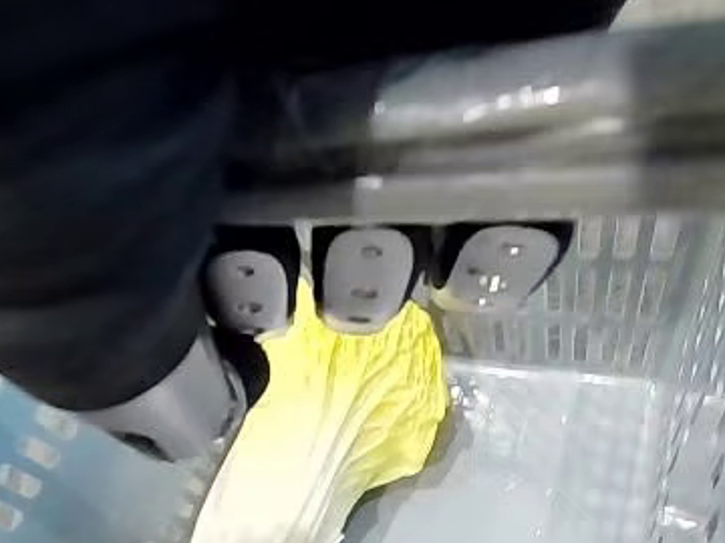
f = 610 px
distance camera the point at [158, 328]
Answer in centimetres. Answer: roughly 6.9 centimetres
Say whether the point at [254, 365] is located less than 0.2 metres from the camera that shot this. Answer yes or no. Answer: yes
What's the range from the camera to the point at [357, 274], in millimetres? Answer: roughly 95 millimetres
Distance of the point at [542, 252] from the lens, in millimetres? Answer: roughly 92 millimetres
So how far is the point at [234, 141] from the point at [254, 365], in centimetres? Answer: roughly 5.6 centimetres
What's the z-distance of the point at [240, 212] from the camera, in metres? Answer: roughly 0.069 metres
